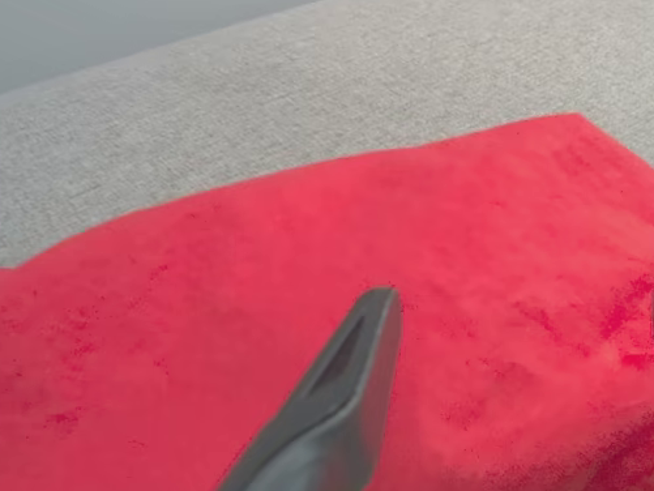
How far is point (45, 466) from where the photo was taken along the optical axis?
141 mm

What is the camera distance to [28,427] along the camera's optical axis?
14.6 centimetres

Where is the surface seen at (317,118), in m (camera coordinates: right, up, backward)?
(-0.002, 0.051, -0.266)

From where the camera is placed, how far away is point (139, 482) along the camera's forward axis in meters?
0.137

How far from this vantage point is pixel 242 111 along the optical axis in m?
0.270

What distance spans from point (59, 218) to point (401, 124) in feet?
0.410

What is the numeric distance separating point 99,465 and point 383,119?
173 millimetres

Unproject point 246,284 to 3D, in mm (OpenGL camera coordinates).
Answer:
(-18, -9, -157)

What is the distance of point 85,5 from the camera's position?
0.479m

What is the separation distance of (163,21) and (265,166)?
12.33 inches

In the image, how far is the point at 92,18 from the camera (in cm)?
48.5

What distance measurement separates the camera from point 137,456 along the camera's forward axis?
0.458 ft

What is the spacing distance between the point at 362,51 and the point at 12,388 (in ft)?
0.703

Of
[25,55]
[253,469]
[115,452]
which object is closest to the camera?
[253,469]

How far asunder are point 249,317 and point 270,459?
7.1 cm

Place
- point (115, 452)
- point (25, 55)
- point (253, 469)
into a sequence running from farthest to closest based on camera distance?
point (25, 55) > point (115, 452) > point (253, 469)

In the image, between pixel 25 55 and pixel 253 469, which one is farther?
pixel 25 55

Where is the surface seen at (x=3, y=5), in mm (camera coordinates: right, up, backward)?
(-193, 147, -454)

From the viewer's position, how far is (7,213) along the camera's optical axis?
22.7cm

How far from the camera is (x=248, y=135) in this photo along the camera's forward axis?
10.14 inches

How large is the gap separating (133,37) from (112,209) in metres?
0.319
